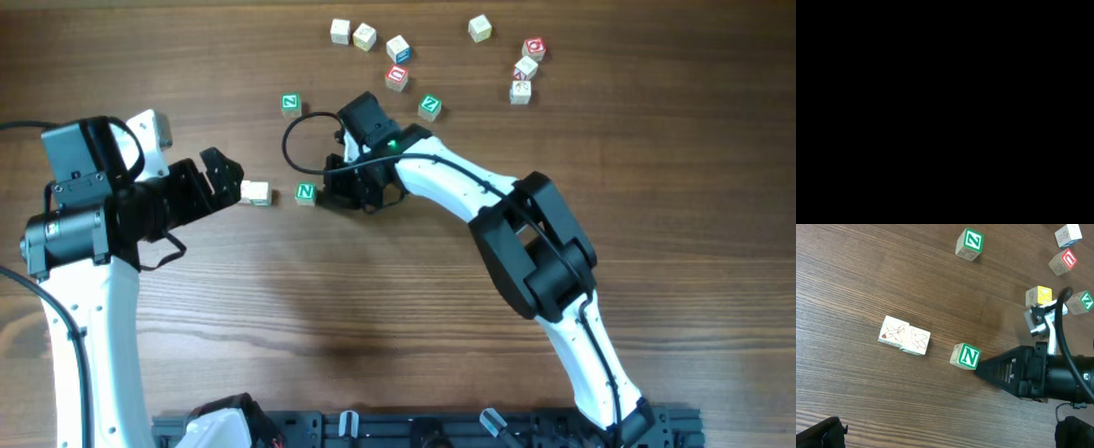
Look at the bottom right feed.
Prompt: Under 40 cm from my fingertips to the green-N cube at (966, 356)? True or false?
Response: True

